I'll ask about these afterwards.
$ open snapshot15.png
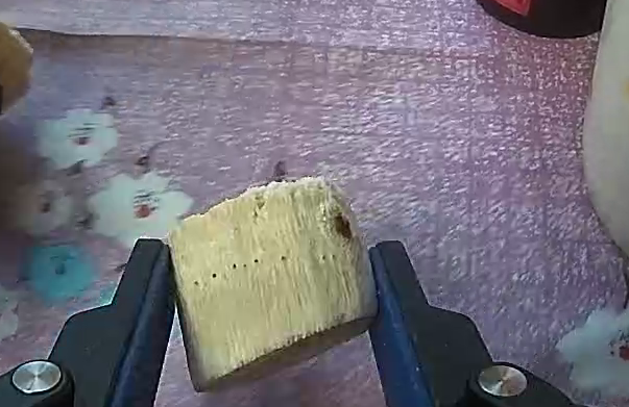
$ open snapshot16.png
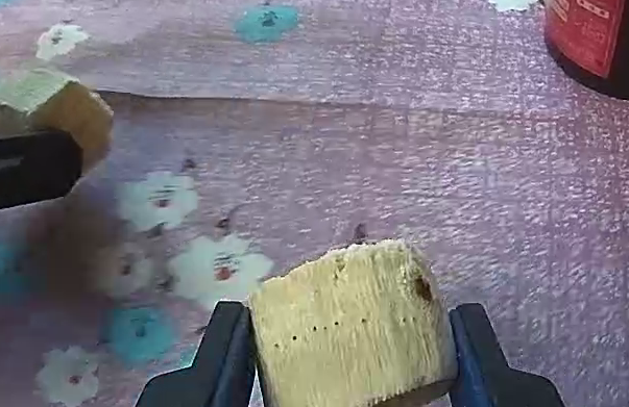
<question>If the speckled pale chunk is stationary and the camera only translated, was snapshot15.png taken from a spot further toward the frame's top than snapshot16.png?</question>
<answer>no</answer>
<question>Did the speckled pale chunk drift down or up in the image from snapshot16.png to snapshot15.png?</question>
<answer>up</answer>
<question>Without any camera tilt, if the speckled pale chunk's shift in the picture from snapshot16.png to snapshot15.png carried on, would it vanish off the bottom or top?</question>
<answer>top</answer>
